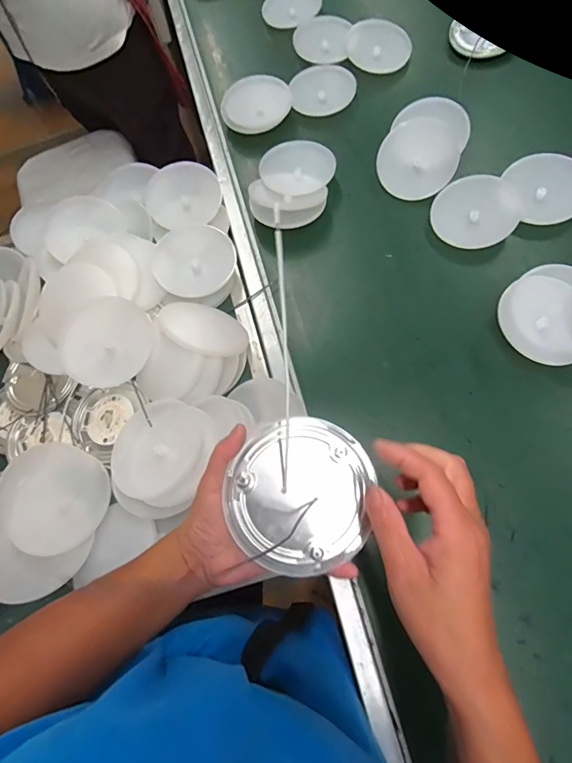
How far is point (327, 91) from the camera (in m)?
0.672
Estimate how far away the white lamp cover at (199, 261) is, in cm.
53.9
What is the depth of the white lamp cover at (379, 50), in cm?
70.3
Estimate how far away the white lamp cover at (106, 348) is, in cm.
48.1
